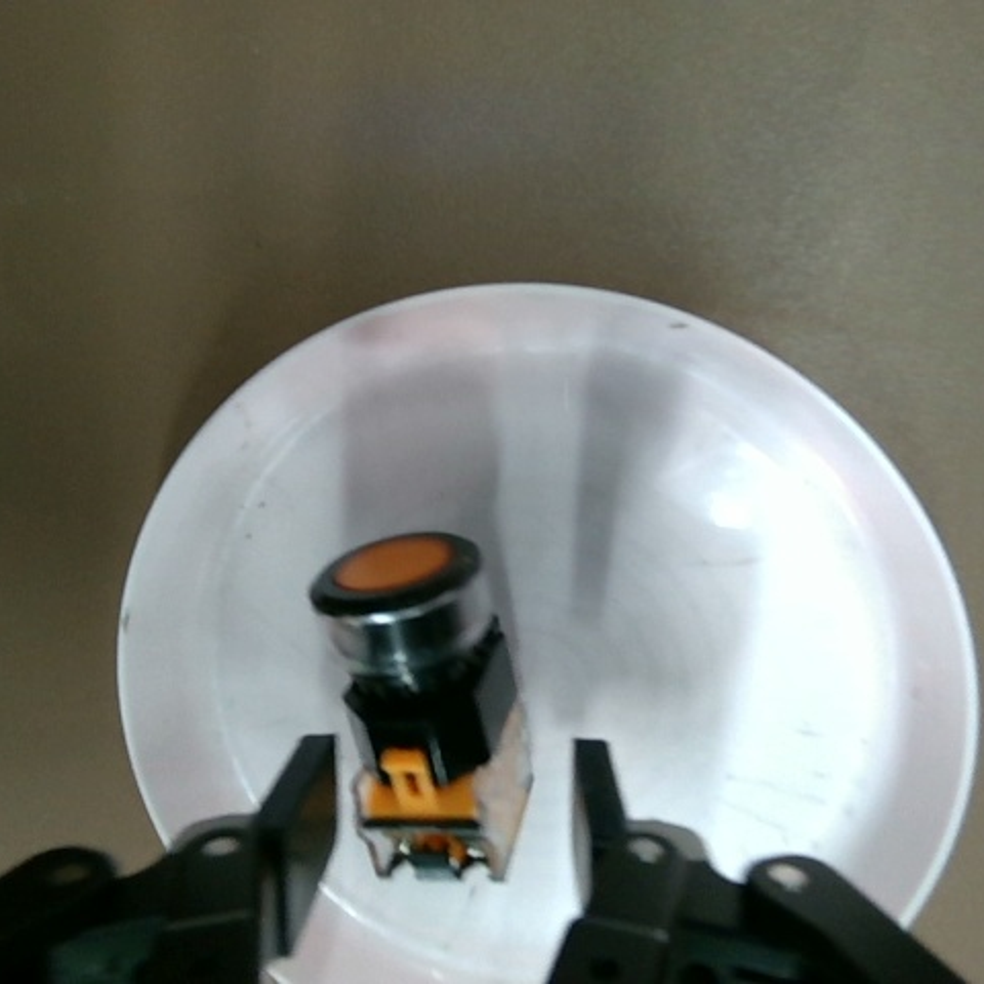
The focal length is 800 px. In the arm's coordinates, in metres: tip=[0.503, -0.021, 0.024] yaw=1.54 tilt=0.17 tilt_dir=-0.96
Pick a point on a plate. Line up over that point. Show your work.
Plate: at (726, 595)
Going straight down, the gripper lands at: (459, 784)
Gap right in the picture ≈ 0.056 m
Gap up in the picture ≈ 0.034 m
Picture right, in the arm's axes = (cos(yaw), sin(yaw)) = (cos(1.54), sin(1.54)) = (0.031, 1.000)
Picture up, in the arm's axes = (-sin(yaw), cos(yaw)) = (-1.000, 0.031)
Move = gap right × picture right + gap up × picture up = 0.056 × (0.031, 1.000) + 0.034 × (-1.000, 0.031) = (-0.032, 0.057) m
Target = tip + move = (0.503, -0.021) + (-0.032, 0.057) = (0.471, 0.036) m
Length of the move = √((-0.032)² + 0.057²) = 0.065 m
Already lined up (within 0.02 m)? 0.065 ≥ 0.02, so no
